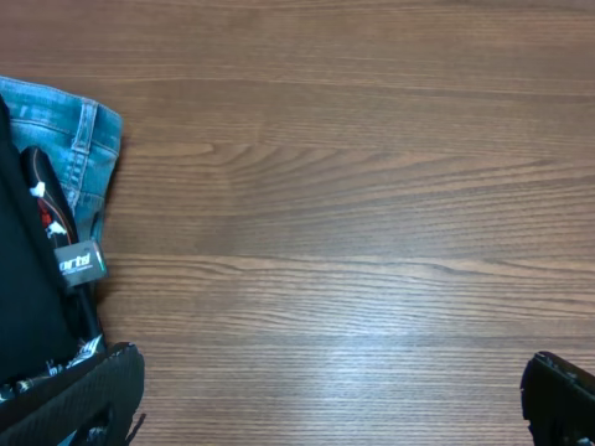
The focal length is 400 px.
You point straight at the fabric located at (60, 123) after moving 229 millimetres to the left and 2 millimetres up.
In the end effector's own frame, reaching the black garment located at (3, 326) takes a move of 194 millimetres to the left, 84 millimetres down and 111 millimetres forward.
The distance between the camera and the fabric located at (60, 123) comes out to 331 millimetres.
